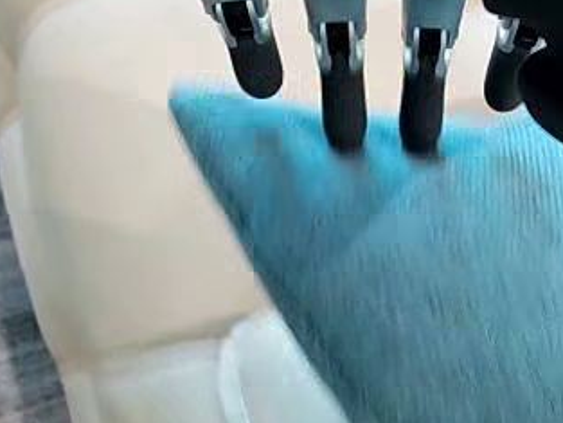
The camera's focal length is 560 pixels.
Input: Looking at this photo, what's the depth of the spot at pixel x=398, y=384?
(A) 86 millimetres (B) 168 millimetres
Output: B
Input: What is the distance between the spot at pixel x=375, y=375 and the spot at pixel x=504, y=326, measured point to point?
(A) 15 millimetres (B) 25 millimetres (C) 73 millimetres (D) 43 millimetres
Output: D
Input: Estimate the camera's range to the spot at pixel x=375, y=375.
(A) 337 millimetres (B) 169 millimetres
Output: B
